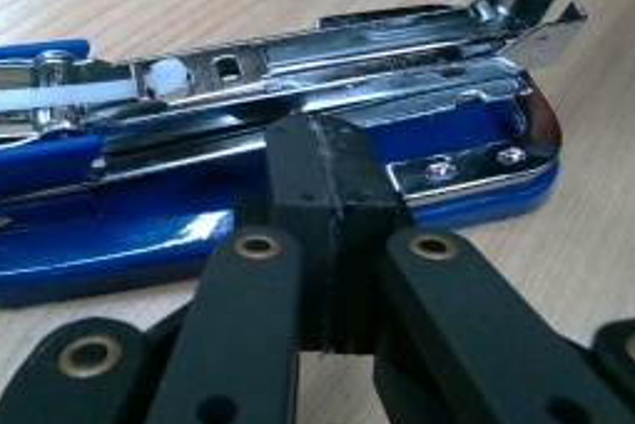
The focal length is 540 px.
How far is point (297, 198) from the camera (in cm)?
6.5
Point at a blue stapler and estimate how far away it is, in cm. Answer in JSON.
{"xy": [93, 155], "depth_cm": 9.3}
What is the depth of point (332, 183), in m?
0.069
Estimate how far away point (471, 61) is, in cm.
11.9
